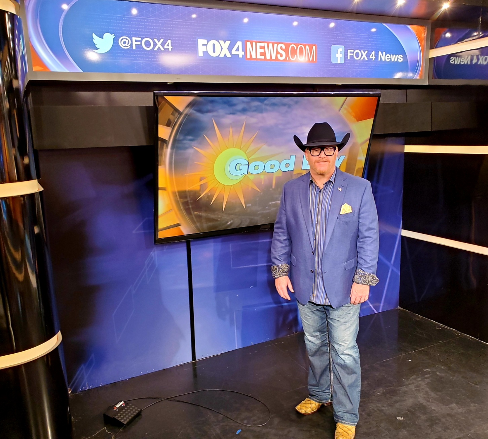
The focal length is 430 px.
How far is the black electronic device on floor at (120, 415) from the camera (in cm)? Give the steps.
Endpoints: (103, 413), (140, 413)
Actual size ~ 24.3 cm
Size in pixels = 140 - 103 = 37 px
Depth = focal length * actual size / size in pixels = 430 * 24.3 / 37 = 282.4 cm
